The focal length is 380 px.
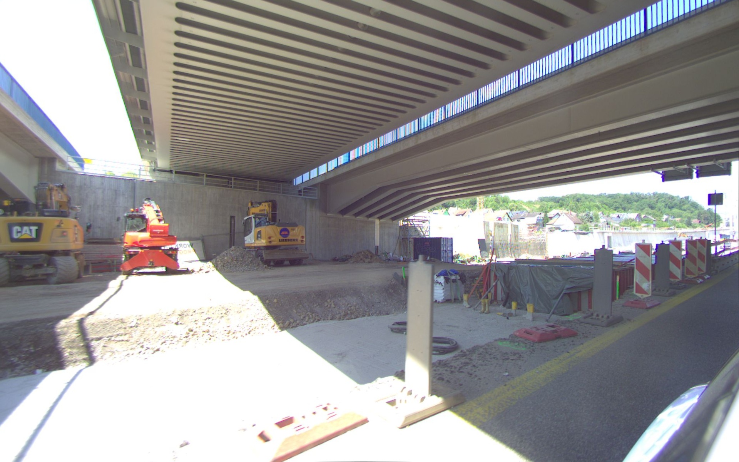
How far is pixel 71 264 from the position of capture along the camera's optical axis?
14478mm

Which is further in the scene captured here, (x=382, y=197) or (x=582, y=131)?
(x=382, y=197)

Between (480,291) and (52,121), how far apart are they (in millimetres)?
24229

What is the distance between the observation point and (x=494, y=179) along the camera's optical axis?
25.2 meters

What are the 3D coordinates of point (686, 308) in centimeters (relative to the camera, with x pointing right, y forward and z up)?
(620, 735, -152)

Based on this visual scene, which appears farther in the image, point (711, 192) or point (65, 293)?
point (711, 192)

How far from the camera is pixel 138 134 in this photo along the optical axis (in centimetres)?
2460

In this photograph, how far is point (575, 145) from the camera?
646 inches

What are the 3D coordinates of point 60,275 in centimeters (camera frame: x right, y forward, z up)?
(-1126, 1415, -176)

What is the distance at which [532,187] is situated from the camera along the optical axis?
87.7 feet

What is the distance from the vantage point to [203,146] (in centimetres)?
2308

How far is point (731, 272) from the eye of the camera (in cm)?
1369

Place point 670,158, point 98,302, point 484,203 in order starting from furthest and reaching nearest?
point 484,203
point 670,158
point 98,302

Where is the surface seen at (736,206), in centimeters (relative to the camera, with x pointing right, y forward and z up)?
(4850, 4981, 249)

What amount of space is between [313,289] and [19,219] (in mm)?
11282

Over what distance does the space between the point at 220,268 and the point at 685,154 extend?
71.8ft

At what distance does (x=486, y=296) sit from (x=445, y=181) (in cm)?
1528

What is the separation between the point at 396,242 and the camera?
1671 inches

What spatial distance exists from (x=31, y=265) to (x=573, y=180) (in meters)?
27.4

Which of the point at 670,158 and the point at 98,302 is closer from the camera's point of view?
the point at 98,302

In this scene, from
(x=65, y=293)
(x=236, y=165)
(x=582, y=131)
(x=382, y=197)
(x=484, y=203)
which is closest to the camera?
(x=65, y=293)

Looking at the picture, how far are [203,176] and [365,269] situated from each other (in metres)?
16.3

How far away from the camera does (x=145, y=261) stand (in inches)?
696
